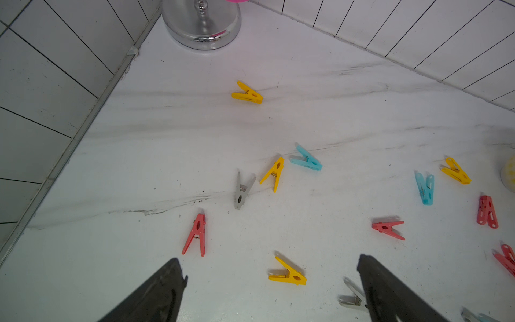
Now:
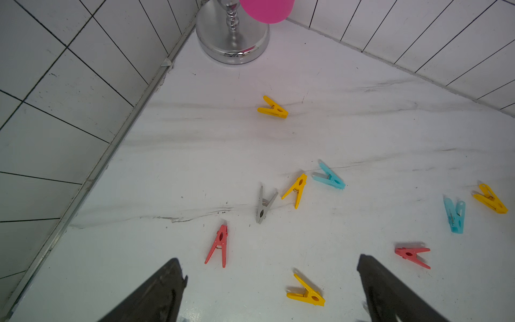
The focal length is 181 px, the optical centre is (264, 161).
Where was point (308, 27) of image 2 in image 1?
[280, 13]
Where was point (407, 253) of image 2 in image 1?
[383, 227]
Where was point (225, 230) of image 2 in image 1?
[203, 219]
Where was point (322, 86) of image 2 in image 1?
[296, 71]
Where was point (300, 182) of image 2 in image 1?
[278, 165]
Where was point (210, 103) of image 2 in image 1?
[182, 90]
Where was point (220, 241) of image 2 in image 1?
[197, 230]
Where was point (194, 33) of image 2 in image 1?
[160, 18]
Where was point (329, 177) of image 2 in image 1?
[306, 159]
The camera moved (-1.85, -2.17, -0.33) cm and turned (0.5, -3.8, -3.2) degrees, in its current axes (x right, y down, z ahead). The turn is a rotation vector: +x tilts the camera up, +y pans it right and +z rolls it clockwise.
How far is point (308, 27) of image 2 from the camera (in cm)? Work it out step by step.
Same point in image 1: (280, 13)
Lens distortion: small, but non-square pixels can throw off triangulation
Depth by eye: about 41.7 cm
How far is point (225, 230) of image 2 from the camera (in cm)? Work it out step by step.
Same point in image 1: (203, 219)
Lens distortion: small
With the camera's turn undone = (203, 219) rotated by (-0.5, 3.8, 3.2) degrees = (213, 216)
Parallax in y = 216 - 230 = -14 px
Pixels from centre = 216 - 161 = 55 px
Depth = (focal length * move down - pixels from centre * move ahead) / parallax = (181 * (-2.17) - 55 * (-0.33)) / (-14) = (-392.77 - (-18.15)) / (-14) = -374.62 / (-14) = 26.8 cm
